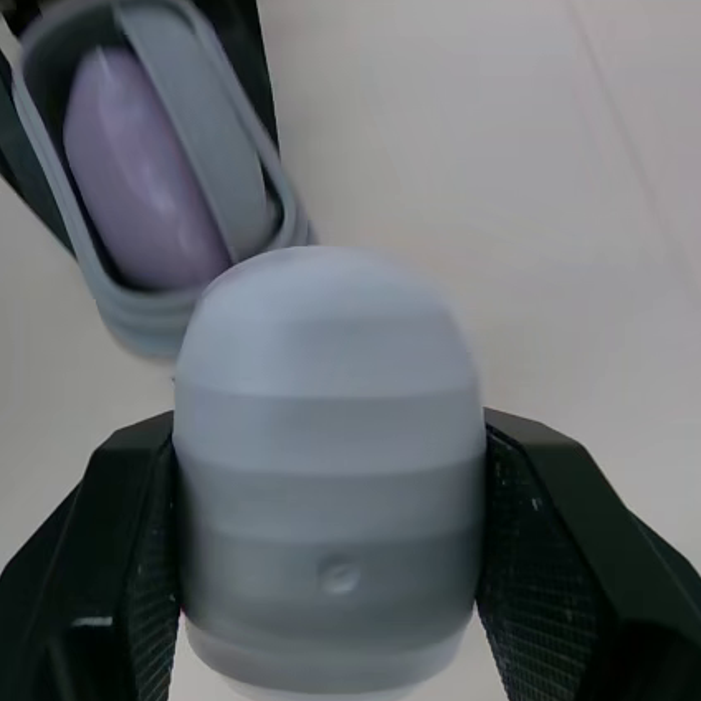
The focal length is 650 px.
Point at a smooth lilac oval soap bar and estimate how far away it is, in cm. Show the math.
Position in the image: (139, 187)
Endpoints: (83, 62), (182, 286)
Span in the image = sqrt((182 - 83)^2 + (286 - 62)^2) = 245 px
Physical span: about 4.1 cm
Depth = focal length * physical span / span in the image = 650 * 4.1 / 245 = 10.9 cm
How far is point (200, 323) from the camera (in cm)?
8.3
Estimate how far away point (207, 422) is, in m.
0.08
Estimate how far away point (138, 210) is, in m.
0.11
